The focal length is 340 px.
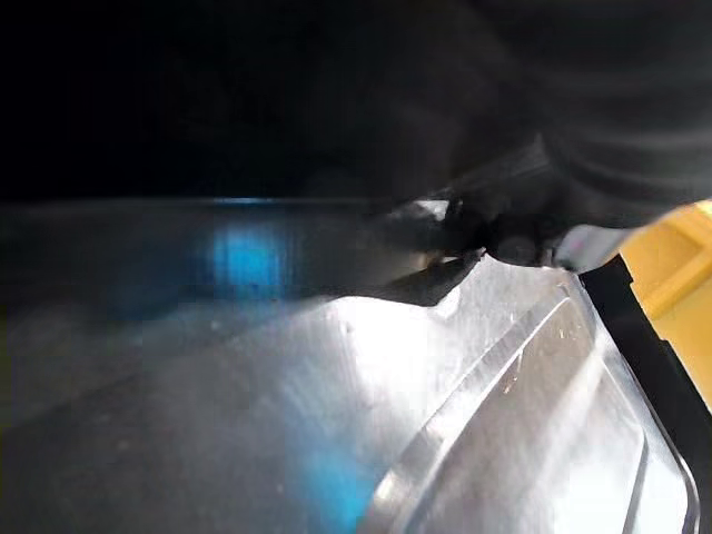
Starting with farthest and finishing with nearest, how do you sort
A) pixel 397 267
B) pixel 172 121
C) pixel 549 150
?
pixel 397 267 → pixel 549 150 → pixel 172 121

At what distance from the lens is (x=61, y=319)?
0.050m

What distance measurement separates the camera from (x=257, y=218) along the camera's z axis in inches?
2.70

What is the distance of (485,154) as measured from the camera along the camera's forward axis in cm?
7.8

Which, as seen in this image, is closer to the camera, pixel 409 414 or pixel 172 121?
pixel 172 121

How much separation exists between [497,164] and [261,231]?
57 millimetres

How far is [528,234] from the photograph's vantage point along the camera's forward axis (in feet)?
0.319

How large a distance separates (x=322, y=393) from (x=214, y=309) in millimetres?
27

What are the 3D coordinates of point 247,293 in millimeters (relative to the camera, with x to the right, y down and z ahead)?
(-24, 3, 67)

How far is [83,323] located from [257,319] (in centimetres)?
2.6

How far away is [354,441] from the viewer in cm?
7.0

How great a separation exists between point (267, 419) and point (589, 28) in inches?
3.04

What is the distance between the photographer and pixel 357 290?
0.085 meters

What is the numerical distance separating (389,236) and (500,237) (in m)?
0.036

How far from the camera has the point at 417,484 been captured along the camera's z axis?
77 millimetres

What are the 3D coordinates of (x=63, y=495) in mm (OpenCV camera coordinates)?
(-39, 28, 43)

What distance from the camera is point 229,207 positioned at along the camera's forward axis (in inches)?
2.57

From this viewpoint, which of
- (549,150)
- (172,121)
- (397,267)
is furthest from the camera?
(397,267)

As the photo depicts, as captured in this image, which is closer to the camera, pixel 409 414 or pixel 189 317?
pixel 189 317

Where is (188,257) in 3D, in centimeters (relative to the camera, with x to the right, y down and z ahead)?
(-3.2, -0.3, 6.1)

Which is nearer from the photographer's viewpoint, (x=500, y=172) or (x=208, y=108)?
(x=208, y=108)

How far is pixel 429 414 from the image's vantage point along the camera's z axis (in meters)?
0.089
